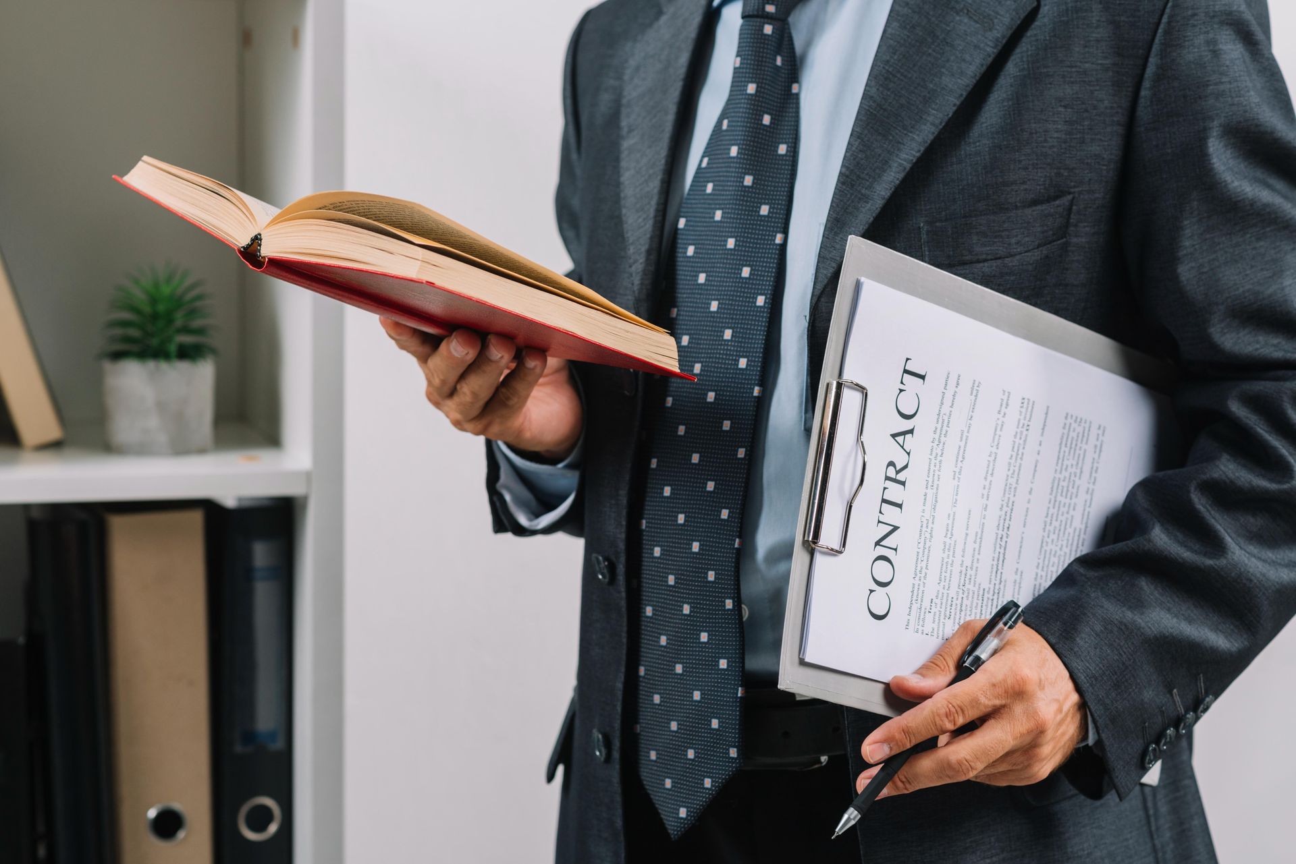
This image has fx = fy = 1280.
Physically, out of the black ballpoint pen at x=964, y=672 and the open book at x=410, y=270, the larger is the open book.
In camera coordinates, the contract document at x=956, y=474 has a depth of 66.1 centimeters.
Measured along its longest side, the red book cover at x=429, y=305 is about 30.1 centimeters.
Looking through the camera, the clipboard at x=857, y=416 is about 63.1 centimeters away.
